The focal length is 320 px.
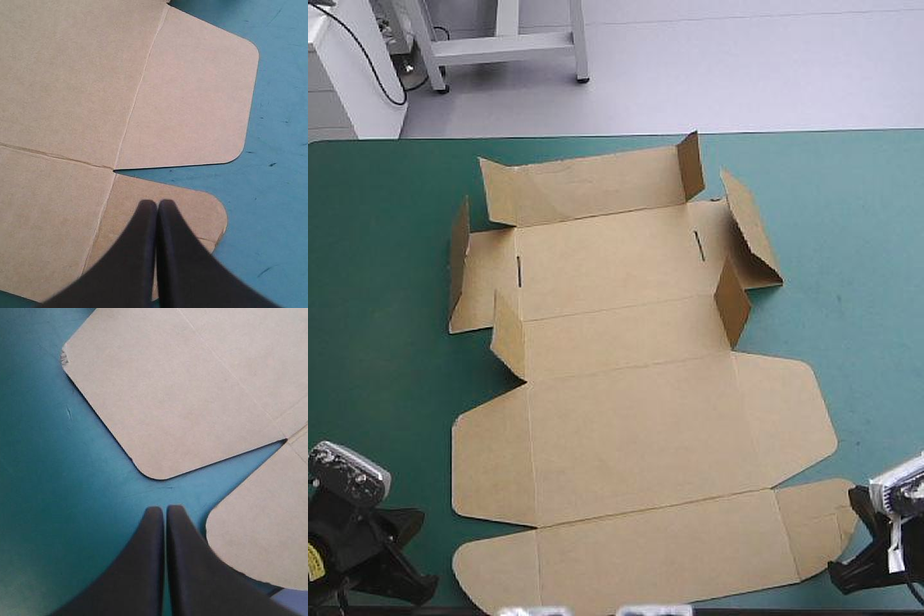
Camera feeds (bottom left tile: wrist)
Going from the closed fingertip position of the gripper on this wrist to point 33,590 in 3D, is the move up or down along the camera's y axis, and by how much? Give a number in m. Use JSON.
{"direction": "down", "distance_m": 0.050}

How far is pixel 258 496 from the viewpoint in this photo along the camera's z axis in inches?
8.25

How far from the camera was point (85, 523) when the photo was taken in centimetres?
20.3

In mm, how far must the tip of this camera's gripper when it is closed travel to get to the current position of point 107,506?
92

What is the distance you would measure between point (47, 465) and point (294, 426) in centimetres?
17.1

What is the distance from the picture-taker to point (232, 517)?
206 mm

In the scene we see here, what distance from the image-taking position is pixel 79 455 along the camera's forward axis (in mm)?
213

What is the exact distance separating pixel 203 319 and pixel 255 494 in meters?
0.138

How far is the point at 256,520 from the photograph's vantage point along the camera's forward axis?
206mm

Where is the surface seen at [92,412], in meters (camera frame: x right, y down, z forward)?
(-0.043, -0.035, 0.221)

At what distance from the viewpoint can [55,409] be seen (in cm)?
22.0

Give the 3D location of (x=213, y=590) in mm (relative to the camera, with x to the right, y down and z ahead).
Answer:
(12, 27, 67)

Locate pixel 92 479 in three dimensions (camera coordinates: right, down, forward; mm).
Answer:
(-41, 11, 210)

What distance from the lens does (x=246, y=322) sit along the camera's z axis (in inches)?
9.47

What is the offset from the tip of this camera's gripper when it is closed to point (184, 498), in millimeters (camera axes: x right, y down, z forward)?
(15, -2, 87)

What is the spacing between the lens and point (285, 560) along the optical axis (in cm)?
20.1

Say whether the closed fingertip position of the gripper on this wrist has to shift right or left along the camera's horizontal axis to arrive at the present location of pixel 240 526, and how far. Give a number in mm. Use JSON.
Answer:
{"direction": "right", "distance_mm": 51}

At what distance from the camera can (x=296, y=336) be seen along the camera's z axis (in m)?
0.238

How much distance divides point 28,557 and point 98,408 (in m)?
0.104

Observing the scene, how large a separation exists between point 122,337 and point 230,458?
121 mm

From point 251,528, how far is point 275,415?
81 mm

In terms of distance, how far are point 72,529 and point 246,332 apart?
0.622 ft
